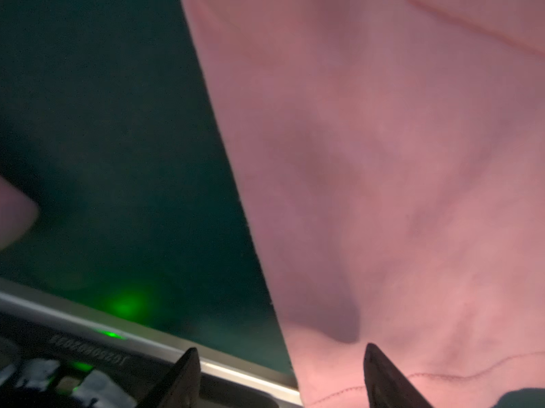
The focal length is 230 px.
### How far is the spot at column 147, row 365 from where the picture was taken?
11.5 centimetres

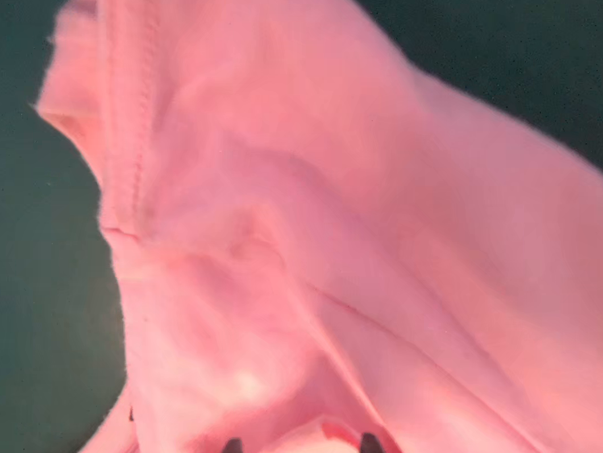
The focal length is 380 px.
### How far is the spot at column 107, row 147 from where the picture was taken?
9.9 centimetres

